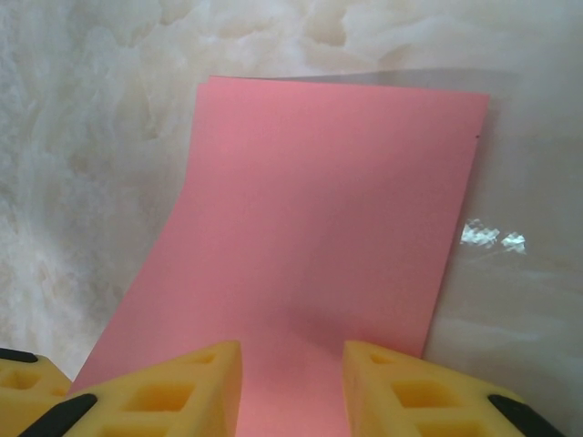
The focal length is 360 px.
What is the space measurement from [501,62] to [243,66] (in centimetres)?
7.4

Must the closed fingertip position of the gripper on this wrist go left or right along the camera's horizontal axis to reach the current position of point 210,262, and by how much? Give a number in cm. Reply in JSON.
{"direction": "left", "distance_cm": 2.9}

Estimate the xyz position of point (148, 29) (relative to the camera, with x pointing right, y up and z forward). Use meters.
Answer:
(-0.059, 0.080, 0.146)

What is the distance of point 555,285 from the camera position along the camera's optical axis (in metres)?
0.070

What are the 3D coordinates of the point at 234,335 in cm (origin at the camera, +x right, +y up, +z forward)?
(-1.9, -3.8, 12.0)

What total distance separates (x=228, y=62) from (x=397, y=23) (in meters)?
0.058

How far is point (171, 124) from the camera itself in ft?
0.457

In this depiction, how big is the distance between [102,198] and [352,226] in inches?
5.37

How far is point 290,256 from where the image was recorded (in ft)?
0.343

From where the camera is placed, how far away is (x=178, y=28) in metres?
0.135

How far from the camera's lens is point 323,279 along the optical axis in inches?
3.88

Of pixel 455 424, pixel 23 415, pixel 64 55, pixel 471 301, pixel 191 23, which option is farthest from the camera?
pixel 64 55

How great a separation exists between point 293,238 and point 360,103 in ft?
0.134

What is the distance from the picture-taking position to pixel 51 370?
126 millimetres

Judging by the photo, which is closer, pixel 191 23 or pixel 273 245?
pixel 273 245

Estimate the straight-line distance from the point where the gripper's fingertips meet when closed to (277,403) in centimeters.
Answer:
2.8

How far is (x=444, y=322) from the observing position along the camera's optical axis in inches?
3.23

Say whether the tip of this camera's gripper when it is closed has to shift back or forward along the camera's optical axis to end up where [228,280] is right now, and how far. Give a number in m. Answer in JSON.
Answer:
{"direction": "forward", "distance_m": 0.027}

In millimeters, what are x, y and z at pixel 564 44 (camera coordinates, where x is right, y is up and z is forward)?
(52, 34, 68)

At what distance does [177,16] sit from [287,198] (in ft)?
0.290

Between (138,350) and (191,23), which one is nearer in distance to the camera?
(191,23)

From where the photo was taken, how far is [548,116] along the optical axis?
0.069m

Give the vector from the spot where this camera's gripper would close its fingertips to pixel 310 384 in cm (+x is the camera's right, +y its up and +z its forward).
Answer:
(0.5, -1.2, 1.0)

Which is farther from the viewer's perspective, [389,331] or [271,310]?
[271,310]

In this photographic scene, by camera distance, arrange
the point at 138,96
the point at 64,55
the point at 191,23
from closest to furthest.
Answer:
the point at 191,23
the point at 138,96
the point at 64,55

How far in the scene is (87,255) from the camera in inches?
7.33

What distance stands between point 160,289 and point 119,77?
0.098m
